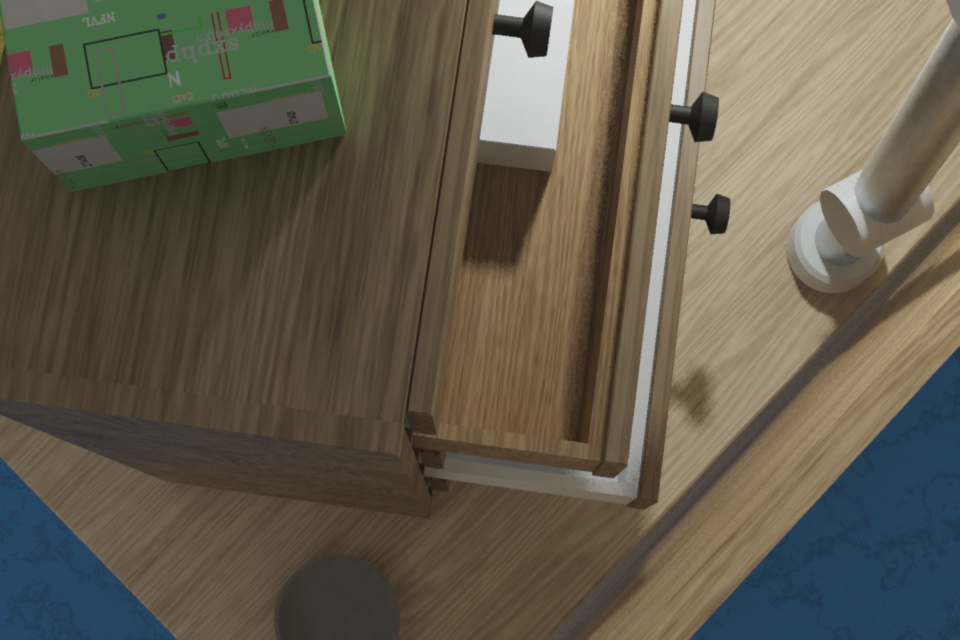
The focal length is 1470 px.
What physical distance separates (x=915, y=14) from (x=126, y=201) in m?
0.75

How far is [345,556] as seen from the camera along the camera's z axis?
1.06 meters

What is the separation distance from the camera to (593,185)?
83.6 centimetres

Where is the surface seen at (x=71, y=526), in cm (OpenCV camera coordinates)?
(-30.2, 15.2, 108.8)

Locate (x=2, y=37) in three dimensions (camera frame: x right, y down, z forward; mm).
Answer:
(-366, -216, 1128)

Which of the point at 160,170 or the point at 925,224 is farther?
the point at 925,224

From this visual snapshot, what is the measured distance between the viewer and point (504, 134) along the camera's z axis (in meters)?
0.80

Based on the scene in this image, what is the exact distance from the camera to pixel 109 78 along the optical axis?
0.58 metres

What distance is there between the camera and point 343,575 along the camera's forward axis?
1.07 m

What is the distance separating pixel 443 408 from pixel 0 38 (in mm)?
539

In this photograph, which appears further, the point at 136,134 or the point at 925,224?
the point at 925,224

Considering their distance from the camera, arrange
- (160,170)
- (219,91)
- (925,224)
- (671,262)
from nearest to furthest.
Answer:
(219,91) → (160,170) → (671,262) → (925,224)

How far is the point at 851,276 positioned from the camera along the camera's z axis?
1091 millimetres

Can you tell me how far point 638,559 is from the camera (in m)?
1.16

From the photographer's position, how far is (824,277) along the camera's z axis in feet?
3.58

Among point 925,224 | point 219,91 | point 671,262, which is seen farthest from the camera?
point 925,224

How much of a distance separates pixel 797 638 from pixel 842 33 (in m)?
0.95

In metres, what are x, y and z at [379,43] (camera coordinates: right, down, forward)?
(-0.045, -0.124, 0.660)

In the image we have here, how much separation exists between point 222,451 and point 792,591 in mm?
1290

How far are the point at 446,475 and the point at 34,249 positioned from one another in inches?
15.22

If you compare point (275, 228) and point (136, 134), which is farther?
point (275, 228)

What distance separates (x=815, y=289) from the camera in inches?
44.08

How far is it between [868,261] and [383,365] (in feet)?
1.87
